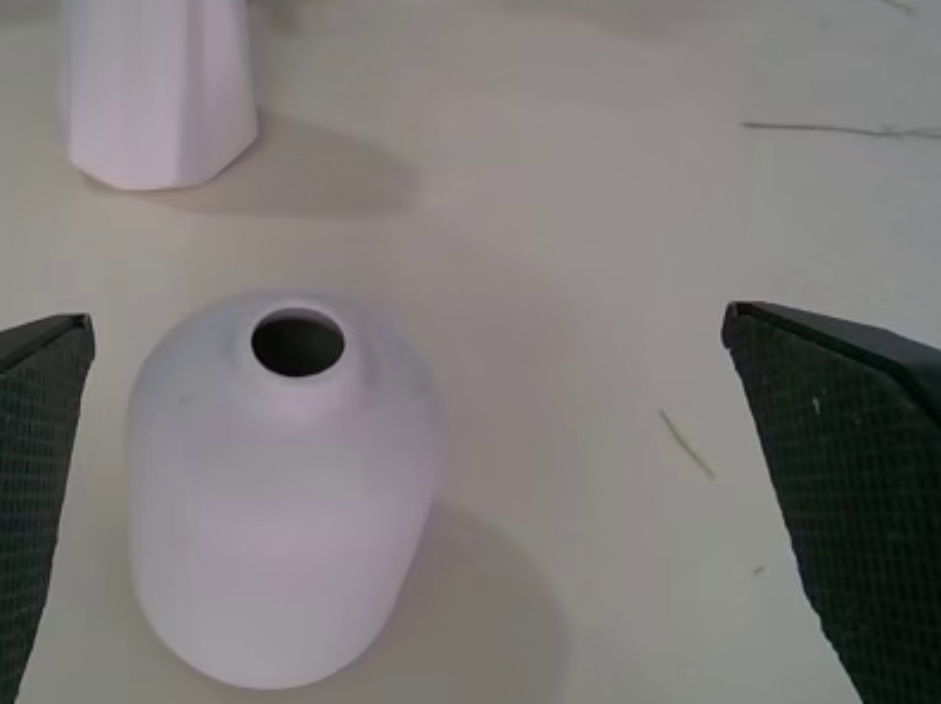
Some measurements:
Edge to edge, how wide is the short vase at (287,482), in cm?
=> Around 6.3 cm.
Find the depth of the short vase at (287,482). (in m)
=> Around 0.180 m.
